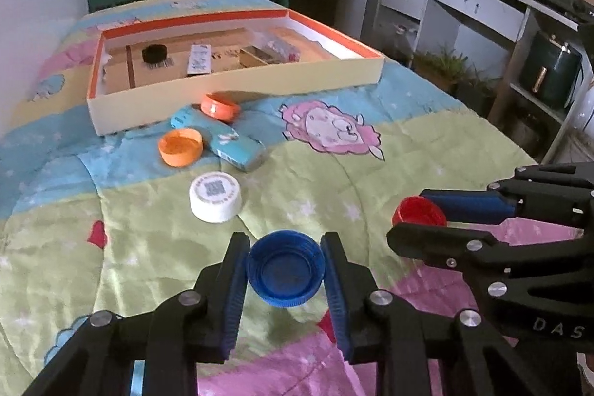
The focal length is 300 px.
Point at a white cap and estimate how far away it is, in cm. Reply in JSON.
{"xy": [215, 193], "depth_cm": 16.3}
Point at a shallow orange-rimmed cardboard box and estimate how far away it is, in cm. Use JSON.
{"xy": [342, 63], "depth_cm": 28.5}
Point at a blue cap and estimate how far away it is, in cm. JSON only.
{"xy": [285, 264], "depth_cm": 11.9}
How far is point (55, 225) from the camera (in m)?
0.138
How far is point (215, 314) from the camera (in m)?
0.074
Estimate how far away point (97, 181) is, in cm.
17.1
